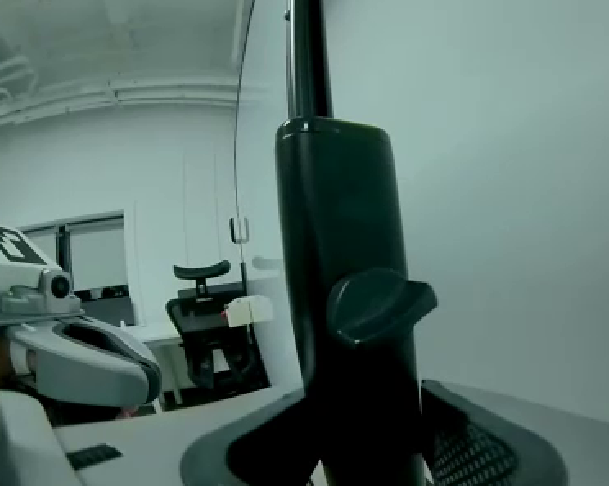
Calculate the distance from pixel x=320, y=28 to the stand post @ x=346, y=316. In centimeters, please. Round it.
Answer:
13 cm
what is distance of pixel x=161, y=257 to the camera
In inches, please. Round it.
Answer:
90 in
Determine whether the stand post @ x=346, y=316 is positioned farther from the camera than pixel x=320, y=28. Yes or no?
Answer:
No
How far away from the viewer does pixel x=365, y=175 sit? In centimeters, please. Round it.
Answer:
8 cm
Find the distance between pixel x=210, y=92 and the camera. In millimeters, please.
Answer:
2323 mm
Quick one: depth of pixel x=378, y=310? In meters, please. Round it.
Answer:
0.06 m
